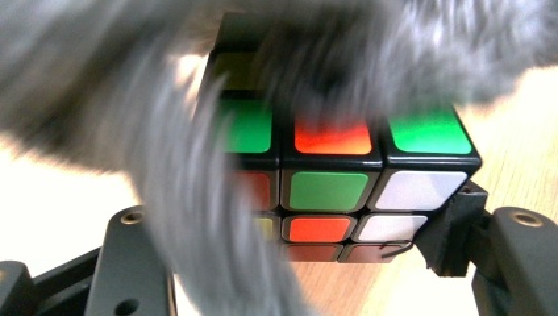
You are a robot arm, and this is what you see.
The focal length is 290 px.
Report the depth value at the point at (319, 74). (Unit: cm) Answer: 6.5 centimetres
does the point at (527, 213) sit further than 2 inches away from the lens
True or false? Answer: true
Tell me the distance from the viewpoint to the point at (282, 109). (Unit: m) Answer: 0.072 metres
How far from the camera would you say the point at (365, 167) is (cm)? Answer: 6.5 centimetres
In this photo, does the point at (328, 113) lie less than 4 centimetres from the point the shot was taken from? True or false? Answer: false
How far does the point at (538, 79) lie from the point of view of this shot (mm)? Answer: 196 millimetres
